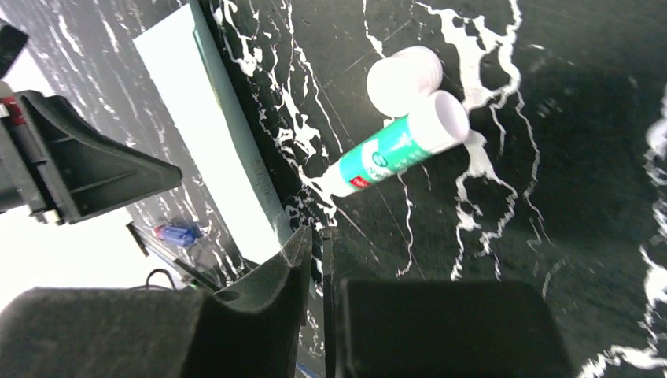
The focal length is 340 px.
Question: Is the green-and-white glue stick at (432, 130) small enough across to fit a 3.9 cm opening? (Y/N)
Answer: Y.

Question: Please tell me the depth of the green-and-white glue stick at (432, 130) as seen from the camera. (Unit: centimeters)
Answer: 11.8

